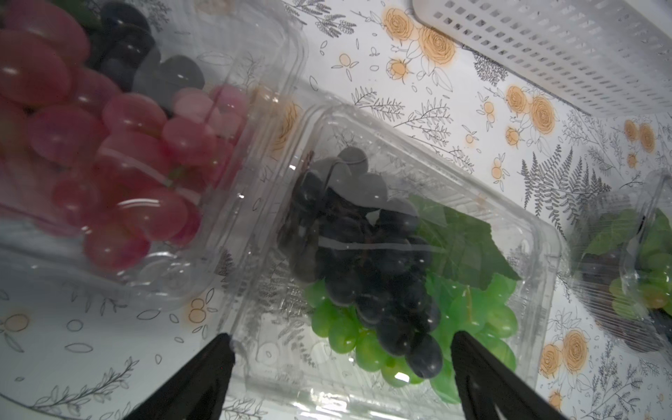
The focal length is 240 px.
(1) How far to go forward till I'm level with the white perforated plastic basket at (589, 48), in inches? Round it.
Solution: About 6 in along the axis.
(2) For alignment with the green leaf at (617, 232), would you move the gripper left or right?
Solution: Right, judging by the image.
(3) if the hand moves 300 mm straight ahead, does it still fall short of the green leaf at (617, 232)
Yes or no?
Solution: no
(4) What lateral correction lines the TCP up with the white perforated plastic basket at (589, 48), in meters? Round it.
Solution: About 0.20 m right.
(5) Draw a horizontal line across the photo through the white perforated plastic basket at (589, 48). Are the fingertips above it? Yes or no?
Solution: No.
